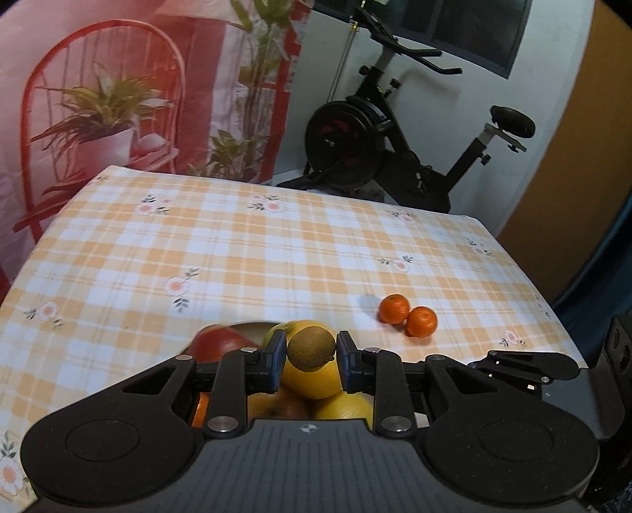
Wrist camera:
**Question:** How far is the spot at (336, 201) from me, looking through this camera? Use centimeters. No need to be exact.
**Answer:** ~55 centimeters

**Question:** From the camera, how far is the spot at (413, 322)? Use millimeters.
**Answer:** ~328 millimeters

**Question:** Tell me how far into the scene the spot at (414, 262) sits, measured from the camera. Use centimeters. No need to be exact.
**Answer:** ~46 centimeters

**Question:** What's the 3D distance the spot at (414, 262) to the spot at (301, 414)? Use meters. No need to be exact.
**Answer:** ~0.34 meters

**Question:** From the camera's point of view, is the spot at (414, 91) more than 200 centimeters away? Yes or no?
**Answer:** no

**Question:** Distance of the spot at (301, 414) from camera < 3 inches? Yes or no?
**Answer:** no

